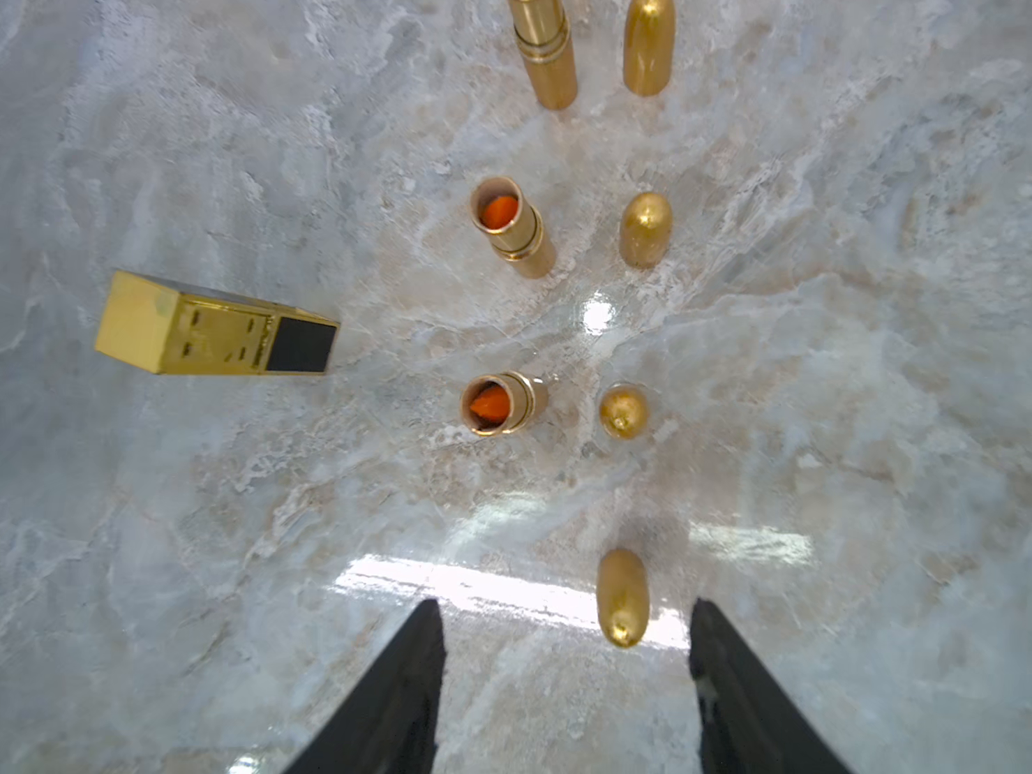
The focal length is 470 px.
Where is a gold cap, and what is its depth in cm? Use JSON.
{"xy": [623, 596], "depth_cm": 15.5}
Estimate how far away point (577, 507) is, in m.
0.189
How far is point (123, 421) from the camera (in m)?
0.213
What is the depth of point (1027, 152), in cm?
17.6
